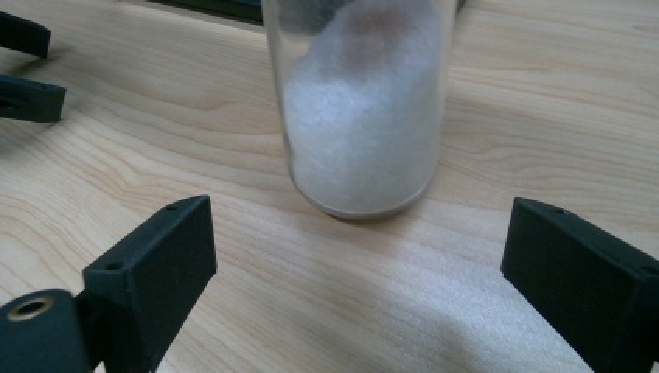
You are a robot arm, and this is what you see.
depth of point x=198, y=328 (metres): 0.142
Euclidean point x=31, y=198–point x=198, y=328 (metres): 0.137
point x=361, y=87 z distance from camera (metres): 0.119
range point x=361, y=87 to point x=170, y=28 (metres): 0.254
